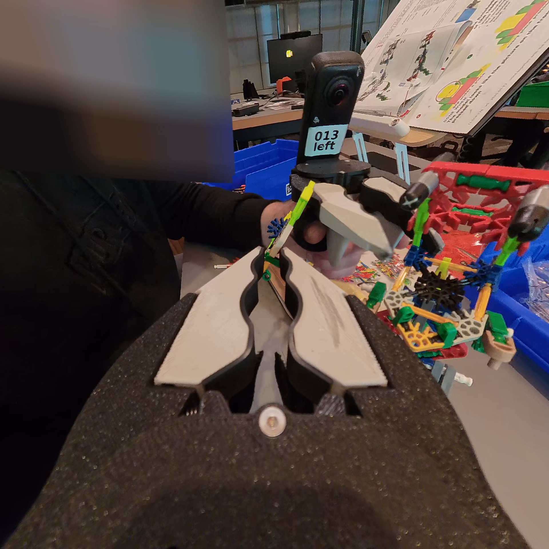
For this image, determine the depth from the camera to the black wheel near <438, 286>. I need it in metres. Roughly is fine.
0.12 metres.
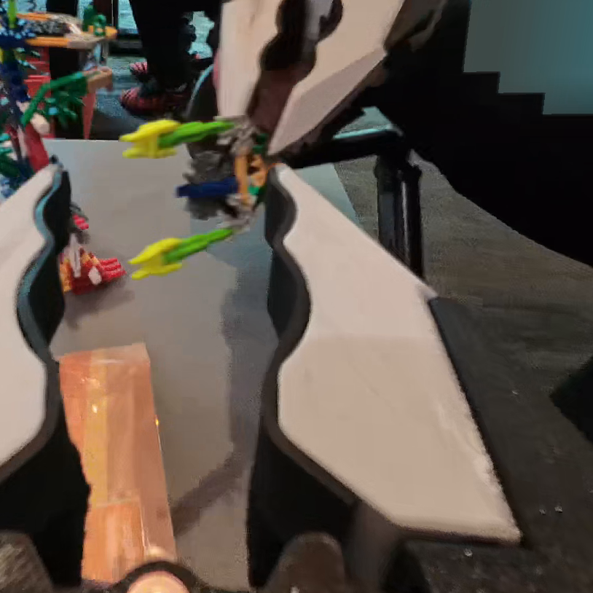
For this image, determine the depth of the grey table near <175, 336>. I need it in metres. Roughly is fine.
0.34 metres.
